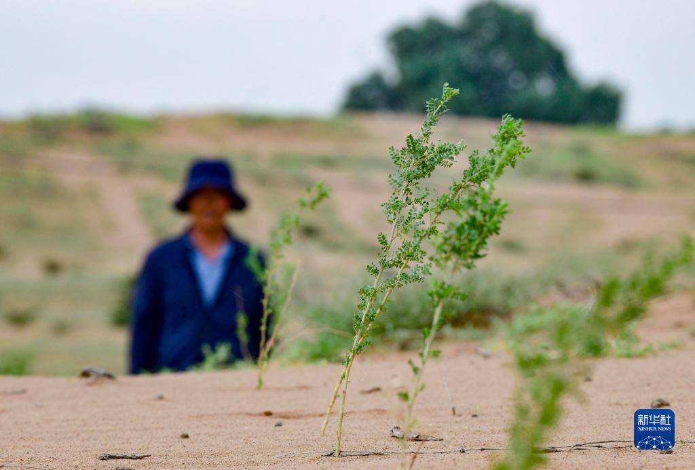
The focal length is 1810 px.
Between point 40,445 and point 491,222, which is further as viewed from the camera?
point 40,445

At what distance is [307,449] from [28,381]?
3544mm

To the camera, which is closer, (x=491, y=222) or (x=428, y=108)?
(x=491, y=222)

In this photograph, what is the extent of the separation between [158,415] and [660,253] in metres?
26.2

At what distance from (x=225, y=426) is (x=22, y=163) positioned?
1902 inches

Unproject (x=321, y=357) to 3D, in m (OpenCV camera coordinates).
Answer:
(-0.15, 0.71, 10.53)

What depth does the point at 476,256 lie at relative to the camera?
12.9ft

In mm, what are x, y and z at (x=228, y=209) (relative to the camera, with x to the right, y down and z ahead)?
(-881, -191, 13359)

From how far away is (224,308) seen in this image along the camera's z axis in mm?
12273

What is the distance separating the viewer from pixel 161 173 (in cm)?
5475

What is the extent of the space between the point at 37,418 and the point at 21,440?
81cm

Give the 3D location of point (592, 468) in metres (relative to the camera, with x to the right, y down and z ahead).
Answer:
(0.60, 0.58, 4.44)

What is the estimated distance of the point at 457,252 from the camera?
3.96 metres

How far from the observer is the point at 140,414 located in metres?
6.52

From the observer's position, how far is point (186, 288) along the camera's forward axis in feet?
40.4

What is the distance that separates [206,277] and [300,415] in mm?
6413

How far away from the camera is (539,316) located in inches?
437

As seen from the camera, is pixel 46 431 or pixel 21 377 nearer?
pixel 46 431

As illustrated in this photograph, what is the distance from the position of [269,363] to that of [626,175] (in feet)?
186

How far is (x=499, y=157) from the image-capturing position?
4.13 meters

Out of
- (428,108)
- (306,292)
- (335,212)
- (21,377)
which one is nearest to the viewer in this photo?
(428,108)

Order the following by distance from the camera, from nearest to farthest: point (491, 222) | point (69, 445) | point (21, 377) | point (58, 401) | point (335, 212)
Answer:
point (491, 222)
point (69, 445)
point (58, 401)
point (21, 377)
point (335, 212)

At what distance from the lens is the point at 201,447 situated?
5.23 metres
